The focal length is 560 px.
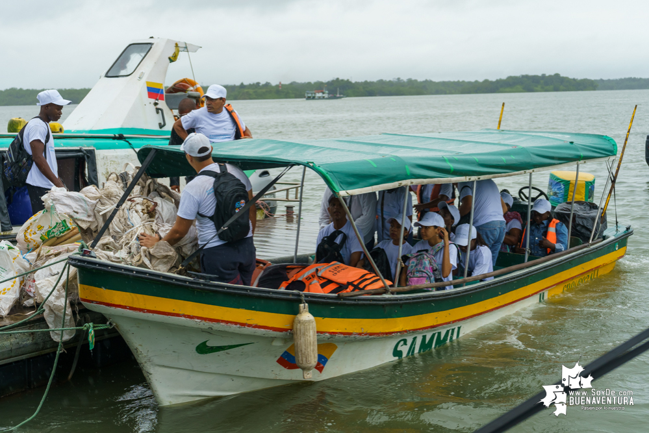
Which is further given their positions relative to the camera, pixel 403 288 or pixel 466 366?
pixel 466 366

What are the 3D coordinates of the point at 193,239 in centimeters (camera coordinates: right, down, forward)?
(-109, 19, 463)

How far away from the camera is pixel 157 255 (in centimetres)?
432

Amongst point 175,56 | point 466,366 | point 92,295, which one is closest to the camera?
point 92,295

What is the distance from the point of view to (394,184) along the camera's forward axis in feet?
14.3

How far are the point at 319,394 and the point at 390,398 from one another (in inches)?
25.7

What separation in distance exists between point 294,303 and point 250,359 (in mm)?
696

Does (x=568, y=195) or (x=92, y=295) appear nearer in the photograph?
(x=92, y=295)

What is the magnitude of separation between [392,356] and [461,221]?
1922 millimetres

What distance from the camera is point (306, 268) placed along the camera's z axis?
5.07 metres

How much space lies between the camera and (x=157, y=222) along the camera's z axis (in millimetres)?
4926

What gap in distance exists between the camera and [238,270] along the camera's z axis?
14.8ft

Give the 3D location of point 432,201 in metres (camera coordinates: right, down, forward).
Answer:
(1.23, -0.17, 6.34)

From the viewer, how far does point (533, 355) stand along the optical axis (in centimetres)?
604

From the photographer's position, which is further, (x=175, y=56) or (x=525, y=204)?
(x=175, y=56)

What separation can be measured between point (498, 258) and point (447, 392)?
231 centimetres

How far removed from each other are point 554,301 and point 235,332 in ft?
15.9

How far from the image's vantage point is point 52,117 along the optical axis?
5836mm

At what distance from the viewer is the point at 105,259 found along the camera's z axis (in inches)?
168

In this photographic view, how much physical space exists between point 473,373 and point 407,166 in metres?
2.39

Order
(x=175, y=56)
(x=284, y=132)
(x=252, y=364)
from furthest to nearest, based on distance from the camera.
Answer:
(x=284, y=132)
(x=175, y=56)
(x=252, y=364)

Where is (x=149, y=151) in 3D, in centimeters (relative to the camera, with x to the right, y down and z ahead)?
(-167, -62, 534)

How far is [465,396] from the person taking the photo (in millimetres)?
5188
